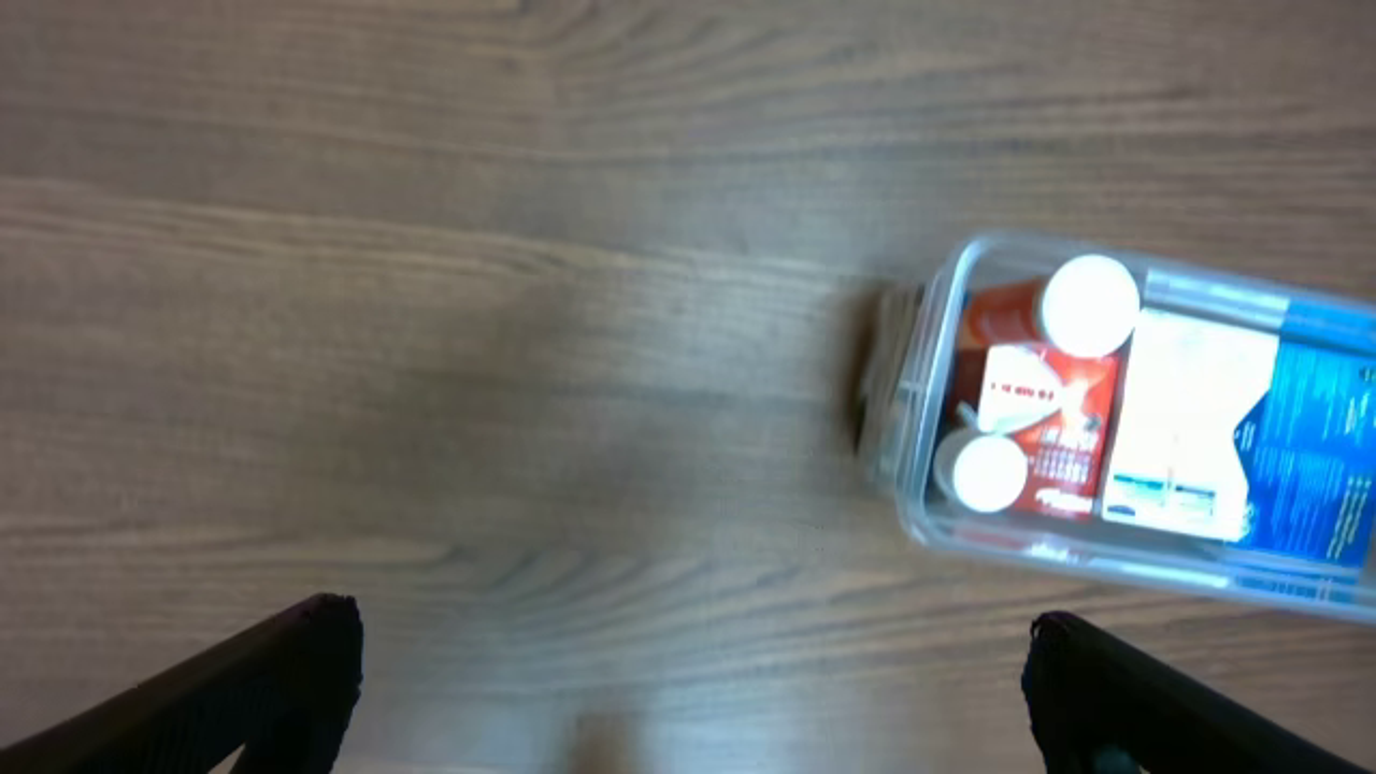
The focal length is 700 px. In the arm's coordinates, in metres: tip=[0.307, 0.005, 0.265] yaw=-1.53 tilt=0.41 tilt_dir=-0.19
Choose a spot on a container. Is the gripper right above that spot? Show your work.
Container: pixel (1101, 549)
Where the gripper would land: (637, 424)
Gap right in the picture ≈ 0.208 m
Gap up in the picture ≈ -0.051 m
Picture right, in the arm's axes = (cos(yaw), sin(yaw)) = (cos(-1.53), sin(-1.53)) = (0.041, -0.999)
Picture up, in the arm's axes = (-sin(yaw), cos(yaw)) = (0.999, 0.041)
Move = gap right × picture right + gap up × picture up = 0.208 × (0.041, -0.999) + (-0.051) × (0.999, 0.041) = (-0.042, -0.210) m
New position = tip + move = (0.307, 0.005) + (-0.042, -0.210) = (0.265, -0.205) m
Distance to move = √((-0.042)² + (-0.210)²) = 0.214 m
Lined up (within 0.02 m)? 0.214 ≥ 0.02, so no
